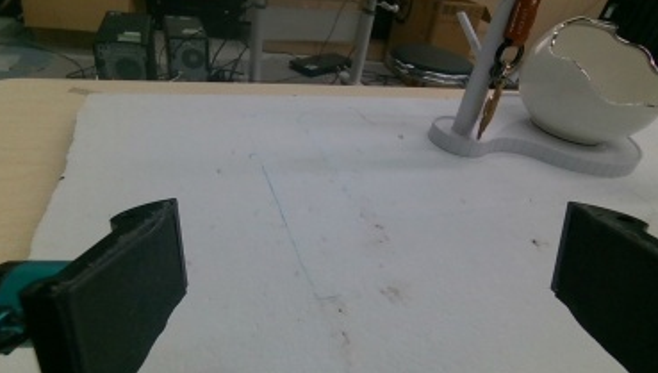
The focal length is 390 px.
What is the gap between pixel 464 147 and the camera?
14.25 inches

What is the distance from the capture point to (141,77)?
4.505 feet

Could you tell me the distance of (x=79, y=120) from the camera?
0.31 m

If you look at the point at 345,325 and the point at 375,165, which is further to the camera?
the point at 375,165

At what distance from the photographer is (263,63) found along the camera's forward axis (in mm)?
2383

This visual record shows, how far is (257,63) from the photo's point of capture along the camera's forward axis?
183.0 cm

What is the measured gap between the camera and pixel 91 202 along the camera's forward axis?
0.24 meters

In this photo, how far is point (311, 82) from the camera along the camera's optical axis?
224.7 centimetres

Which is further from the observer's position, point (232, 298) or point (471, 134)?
point (471, 134)

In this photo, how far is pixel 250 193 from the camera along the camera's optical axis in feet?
0.88

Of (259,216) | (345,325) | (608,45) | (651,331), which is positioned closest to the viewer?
(651,331)

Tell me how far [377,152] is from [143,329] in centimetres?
29.1

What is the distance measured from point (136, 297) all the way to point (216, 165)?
0.23 m

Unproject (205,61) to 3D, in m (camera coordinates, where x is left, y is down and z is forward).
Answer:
(0.497, -0.504, 1.572)

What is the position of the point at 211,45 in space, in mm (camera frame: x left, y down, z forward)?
(762, -911, 2521)

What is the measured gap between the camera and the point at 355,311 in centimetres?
20.2

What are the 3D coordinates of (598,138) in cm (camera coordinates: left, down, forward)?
(-26.8, -4.8, 38.3)

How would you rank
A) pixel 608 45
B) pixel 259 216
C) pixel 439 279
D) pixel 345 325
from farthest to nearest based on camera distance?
1. pixel 608 45
2. pixel 259 216
3. pixel 439 279
4. pixel 345 325

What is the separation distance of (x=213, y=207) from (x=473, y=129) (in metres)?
0.26

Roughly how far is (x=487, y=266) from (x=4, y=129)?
0.39m

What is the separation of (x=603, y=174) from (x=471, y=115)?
0.15 metres

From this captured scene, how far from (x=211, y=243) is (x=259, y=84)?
0.29 m

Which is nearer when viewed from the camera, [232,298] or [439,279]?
[232,298]
